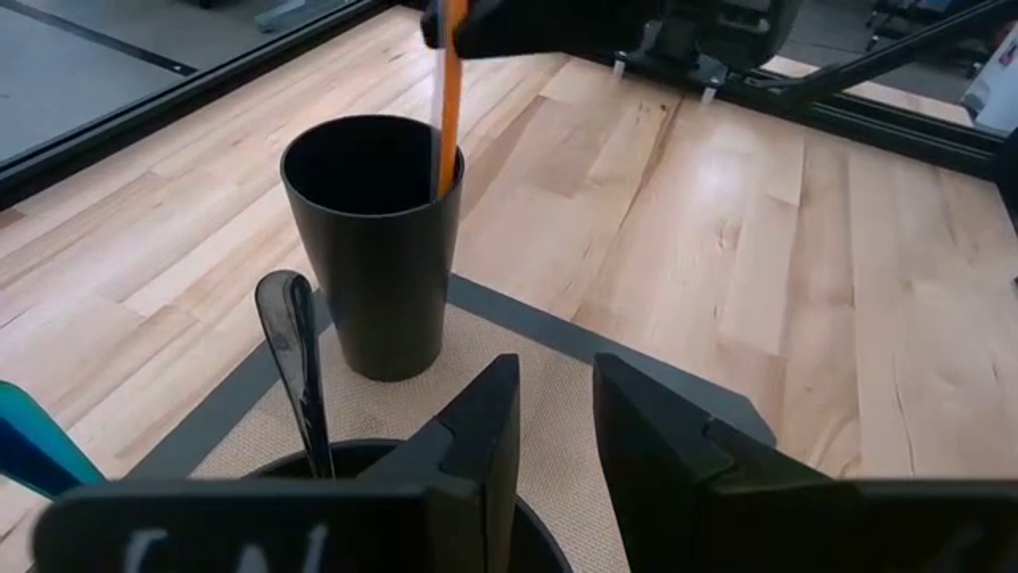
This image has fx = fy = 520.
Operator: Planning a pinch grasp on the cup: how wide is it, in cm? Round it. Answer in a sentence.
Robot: I'd put it at 7 cm.
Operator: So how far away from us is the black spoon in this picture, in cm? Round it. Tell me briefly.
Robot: Roughly 18 cm.
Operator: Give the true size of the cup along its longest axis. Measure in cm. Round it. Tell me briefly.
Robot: Around 14 cm, longest side.
